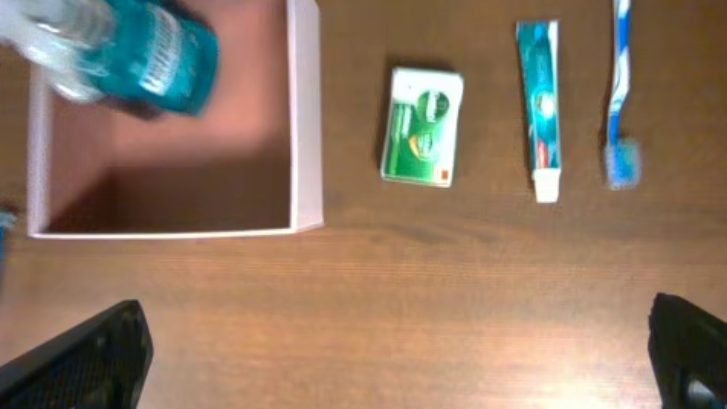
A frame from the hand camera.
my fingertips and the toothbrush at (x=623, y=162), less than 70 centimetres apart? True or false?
true
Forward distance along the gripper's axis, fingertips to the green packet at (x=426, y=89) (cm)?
about 30.6 centimetres
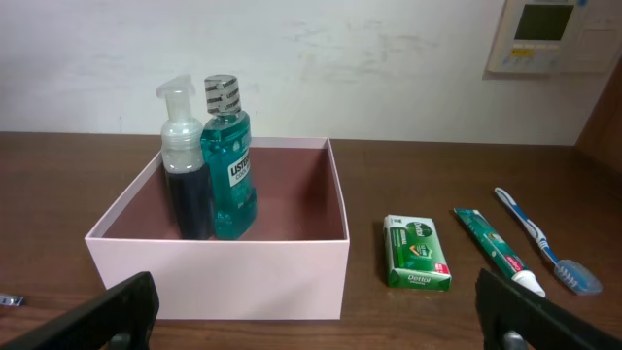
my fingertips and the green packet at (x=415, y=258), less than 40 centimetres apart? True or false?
true
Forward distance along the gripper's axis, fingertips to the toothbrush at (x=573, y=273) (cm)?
about 17.4 centimetres
